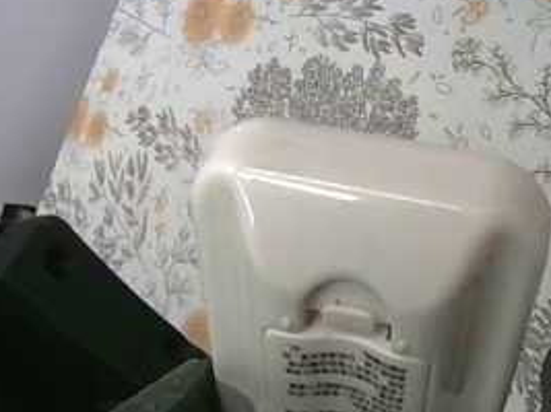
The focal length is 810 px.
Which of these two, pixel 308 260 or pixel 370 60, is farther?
pixel 370 60

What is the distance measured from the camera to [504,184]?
101mm

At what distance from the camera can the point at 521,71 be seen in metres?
0.355

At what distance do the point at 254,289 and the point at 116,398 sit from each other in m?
0.077

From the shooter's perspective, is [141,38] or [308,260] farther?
[141,38]

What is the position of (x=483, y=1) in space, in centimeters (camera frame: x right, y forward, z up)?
(9.8, 37.9, 9.6)

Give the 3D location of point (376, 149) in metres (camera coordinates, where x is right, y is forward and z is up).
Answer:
(0.013, 0.107, 0.007)

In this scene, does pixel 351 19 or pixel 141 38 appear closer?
pixel 351 19

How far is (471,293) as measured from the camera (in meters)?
0.102

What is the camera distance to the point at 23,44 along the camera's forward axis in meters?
0.670

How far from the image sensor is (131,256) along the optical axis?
0.579 metres

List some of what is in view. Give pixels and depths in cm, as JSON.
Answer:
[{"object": "remote control", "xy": [366, 369], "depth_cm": 11.5}]

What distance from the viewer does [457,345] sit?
10.8cm

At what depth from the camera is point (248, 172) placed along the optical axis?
10.7cm

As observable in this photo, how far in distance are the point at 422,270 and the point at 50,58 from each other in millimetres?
627

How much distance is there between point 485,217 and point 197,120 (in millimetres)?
456

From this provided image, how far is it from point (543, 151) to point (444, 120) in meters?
0.059

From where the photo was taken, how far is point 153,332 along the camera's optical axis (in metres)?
0.184
